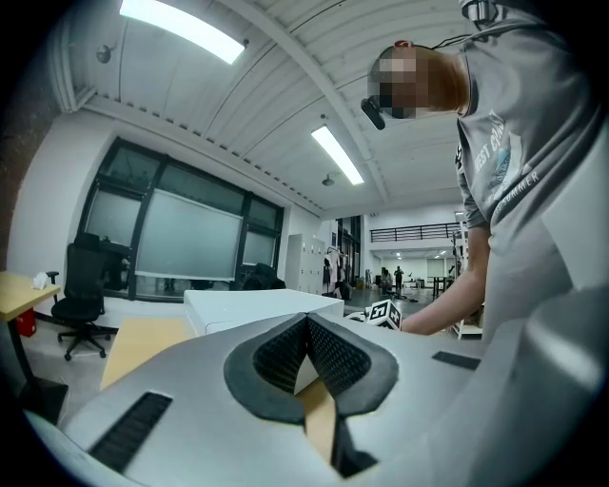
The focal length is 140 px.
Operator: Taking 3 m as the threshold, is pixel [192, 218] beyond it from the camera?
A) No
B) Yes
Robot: A
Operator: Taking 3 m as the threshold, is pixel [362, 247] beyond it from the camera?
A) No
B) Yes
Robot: B
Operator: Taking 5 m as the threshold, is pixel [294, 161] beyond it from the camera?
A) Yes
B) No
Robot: B
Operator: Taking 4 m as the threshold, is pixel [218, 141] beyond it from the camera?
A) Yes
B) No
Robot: B
